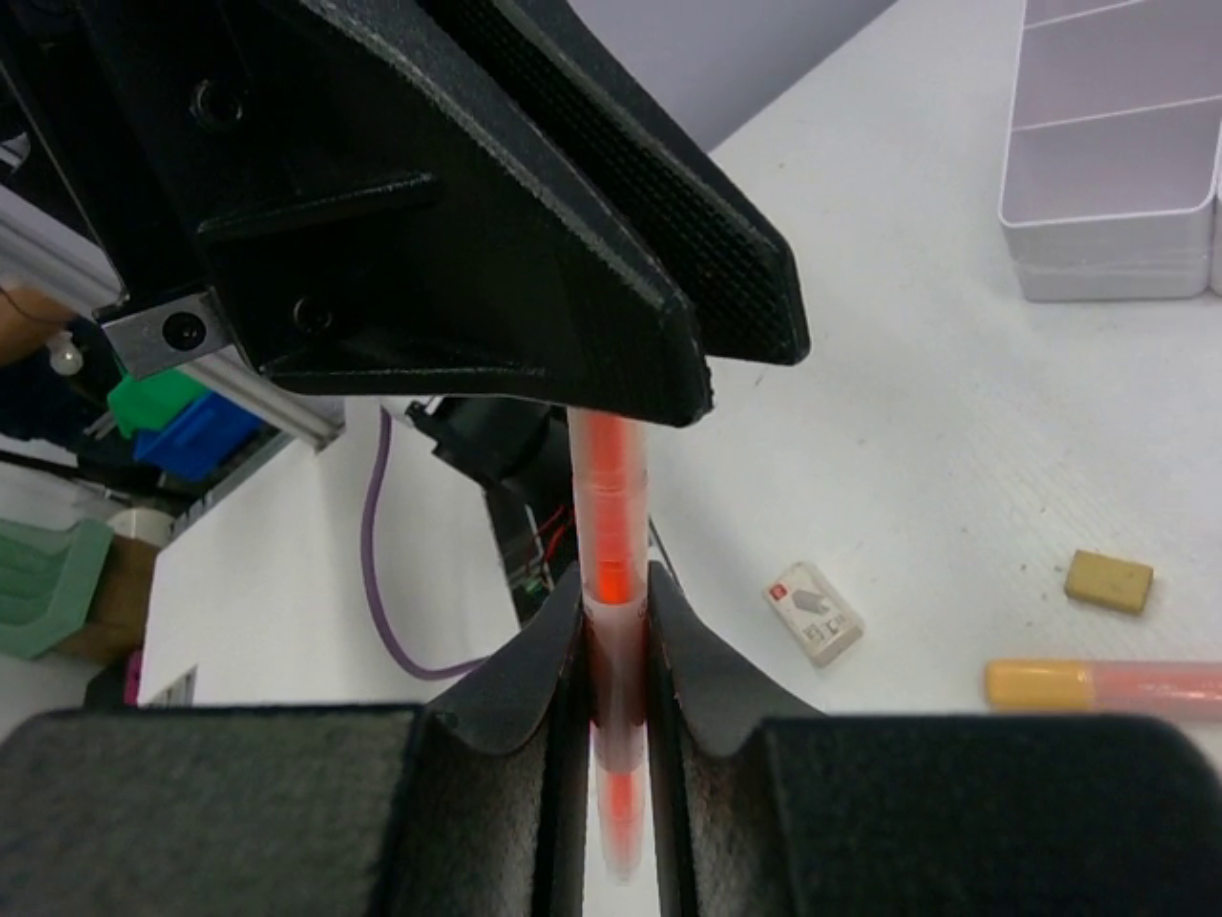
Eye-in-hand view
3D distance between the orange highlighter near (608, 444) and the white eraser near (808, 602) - 35.7 cm
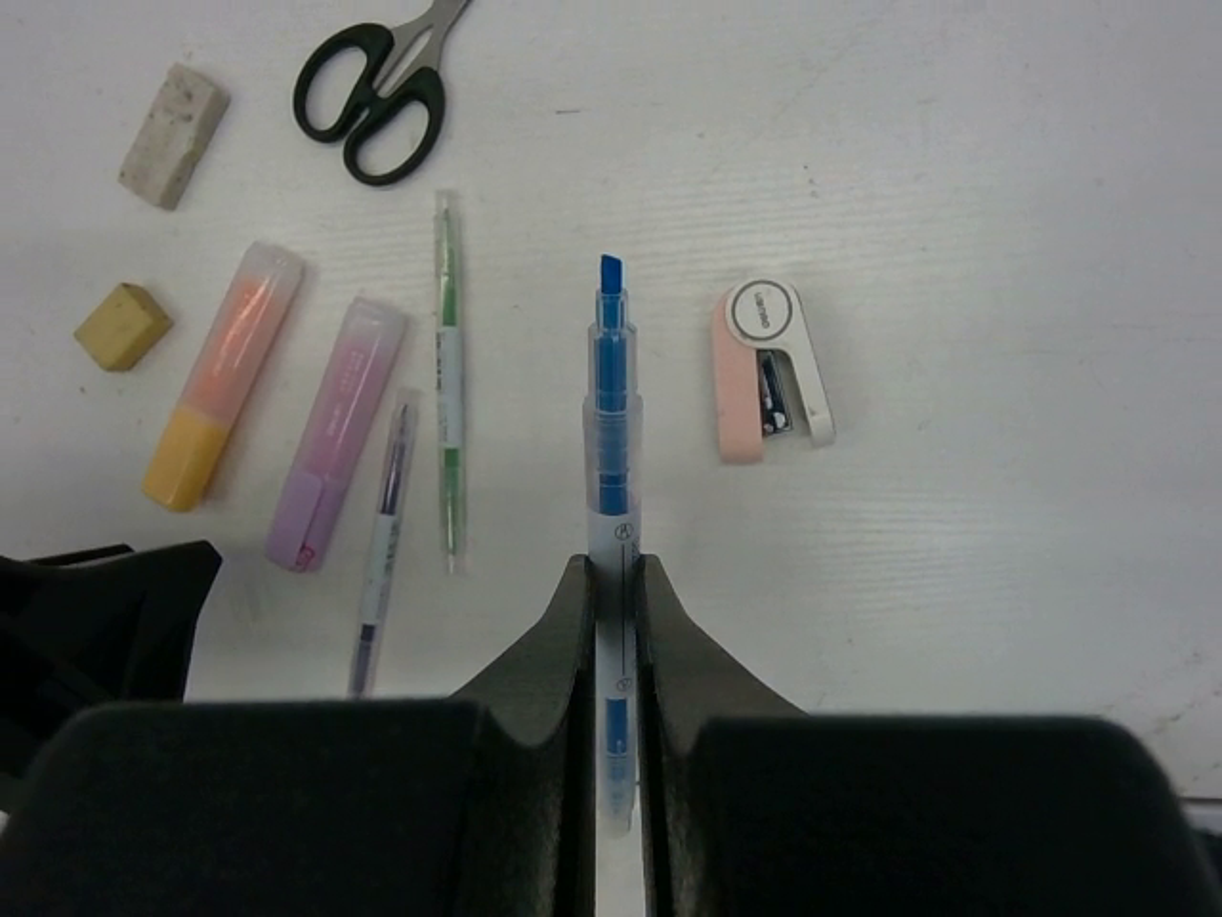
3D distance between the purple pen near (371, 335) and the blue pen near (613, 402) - 20.8 cm
